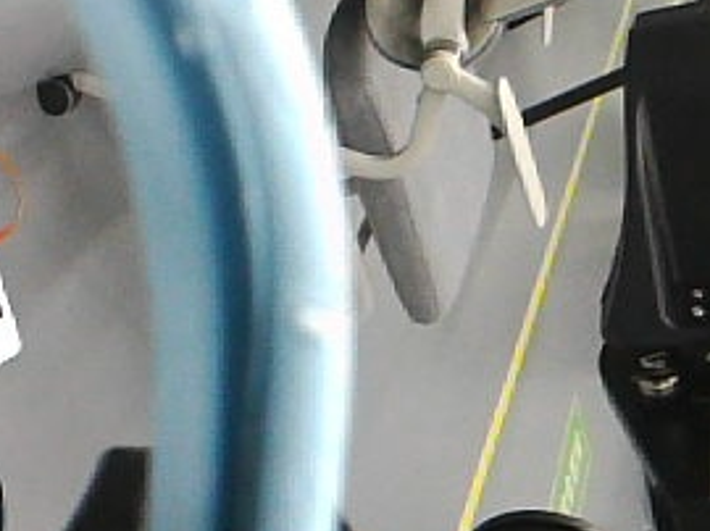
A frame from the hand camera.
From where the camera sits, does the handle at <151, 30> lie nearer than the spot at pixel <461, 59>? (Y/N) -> Y.
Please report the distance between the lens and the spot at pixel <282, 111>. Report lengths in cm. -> 7.5 centimeters.
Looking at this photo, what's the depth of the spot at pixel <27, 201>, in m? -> 1.688 meters.
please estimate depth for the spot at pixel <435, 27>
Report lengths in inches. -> 61.5 inches.
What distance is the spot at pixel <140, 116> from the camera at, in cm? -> 7.6 centimeters.
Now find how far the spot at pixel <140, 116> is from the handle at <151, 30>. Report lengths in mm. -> 5 millimeters.
